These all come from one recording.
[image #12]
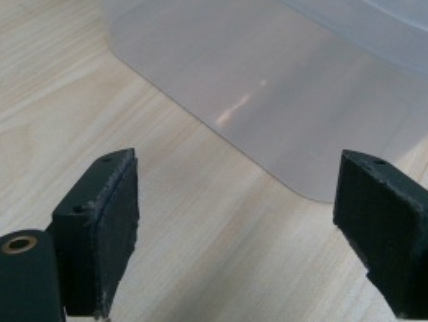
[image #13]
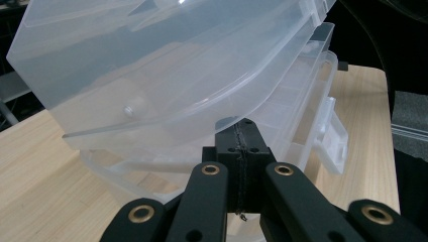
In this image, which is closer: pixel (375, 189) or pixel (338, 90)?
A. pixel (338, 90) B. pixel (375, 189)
B.
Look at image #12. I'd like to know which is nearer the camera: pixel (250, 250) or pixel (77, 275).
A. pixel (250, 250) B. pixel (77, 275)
B.
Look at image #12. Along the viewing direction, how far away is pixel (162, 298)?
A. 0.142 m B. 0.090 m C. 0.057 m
A.
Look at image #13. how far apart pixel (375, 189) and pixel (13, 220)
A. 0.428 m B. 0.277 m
A.
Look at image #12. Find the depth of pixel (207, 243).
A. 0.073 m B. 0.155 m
B.
